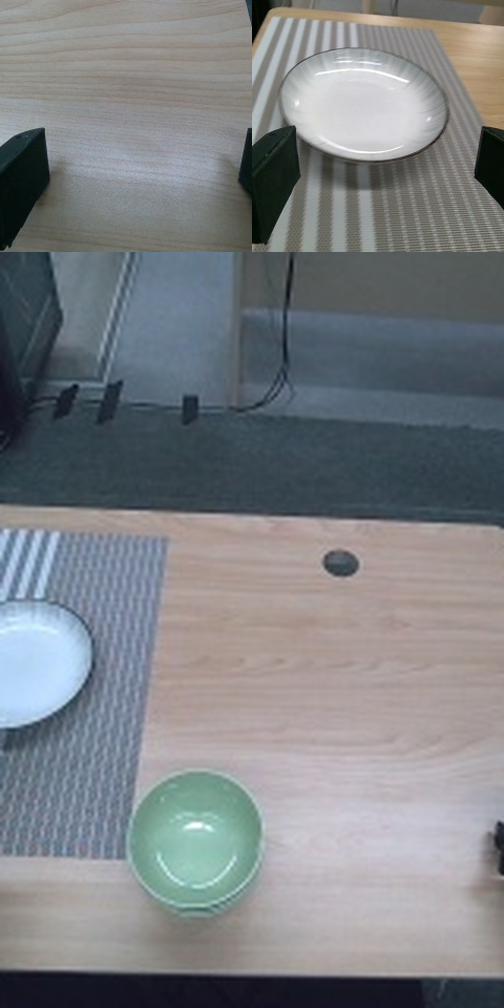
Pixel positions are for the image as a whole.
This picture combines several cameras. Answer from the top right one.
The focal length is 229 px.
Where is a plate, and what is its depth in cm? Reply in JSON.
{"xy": [363, 103], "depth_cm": 27.3}
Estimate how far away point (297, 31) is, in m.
0.377
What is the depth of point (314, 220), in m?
0.182
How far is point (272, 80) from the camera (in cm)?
28.9
